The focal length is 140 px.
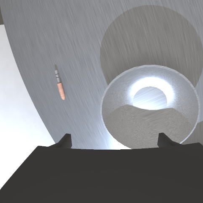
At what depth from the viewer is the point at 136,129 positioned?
274 millimetres

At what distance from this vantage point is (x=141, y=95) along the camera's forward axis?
25.3 cm

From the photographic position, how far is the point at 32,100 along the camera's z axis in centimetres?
35.6

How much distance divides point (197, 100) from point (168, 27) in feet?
0.42

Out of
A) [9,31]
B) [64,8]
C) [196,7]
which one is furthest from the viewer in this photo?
[9,31]

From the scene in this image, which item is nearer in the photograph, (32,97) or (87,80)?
(87,80)

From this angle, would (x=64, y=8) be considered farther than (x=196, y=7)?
Yes

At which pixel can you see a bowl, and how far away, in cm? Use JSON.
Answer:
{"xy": [149, 106], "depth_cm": 25.8}

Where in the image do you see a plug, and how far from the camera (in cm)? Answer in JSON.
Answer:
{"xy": [60, 86], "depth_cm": 29.3}

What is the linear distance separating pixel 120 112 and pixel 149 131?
2.87 inches

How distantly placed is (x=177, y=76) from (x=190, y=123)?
3.53 inches

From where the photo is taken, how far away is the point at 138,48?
221mm

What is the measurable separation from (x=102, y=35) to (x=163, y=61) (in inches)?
4.63

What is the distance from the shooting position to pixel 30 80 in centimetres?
32.7

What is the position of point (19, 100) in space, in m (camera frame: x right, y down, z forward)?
(-0.354, -0.003, 0.525)

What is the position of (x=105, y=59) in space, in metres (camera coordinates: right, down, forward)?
(0.008, -0.077, 0.247)

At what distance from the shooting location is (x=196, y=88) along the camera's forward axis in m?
0.22

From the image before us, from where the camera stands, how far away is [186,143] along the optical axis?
0.893ft

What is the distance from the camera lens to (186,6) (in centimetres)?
15.9
